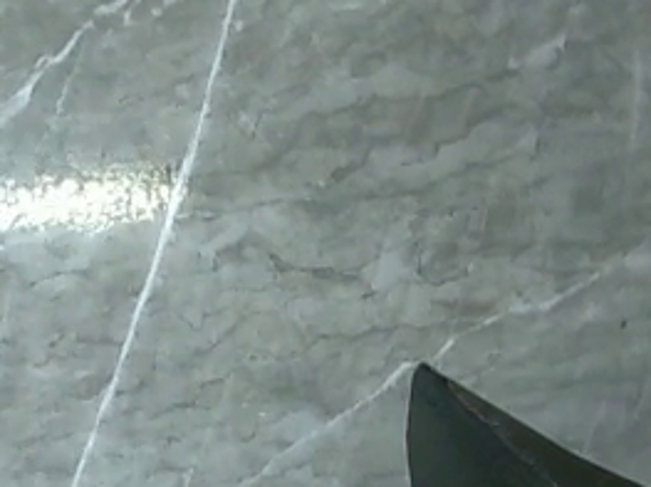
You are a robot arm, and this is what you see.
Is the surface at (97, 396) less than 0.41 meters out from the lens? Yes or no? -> yes
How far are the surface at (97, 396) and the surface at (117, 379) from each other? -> 0.009 meters
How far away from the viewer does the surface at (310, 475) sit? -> 0.301 meters
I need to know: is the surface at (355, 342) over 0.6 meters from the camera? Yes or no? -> no
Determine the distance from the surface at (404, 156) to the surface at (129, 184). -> 0.086 meters
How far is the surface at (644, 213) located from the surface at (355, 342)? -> 0.091 meters
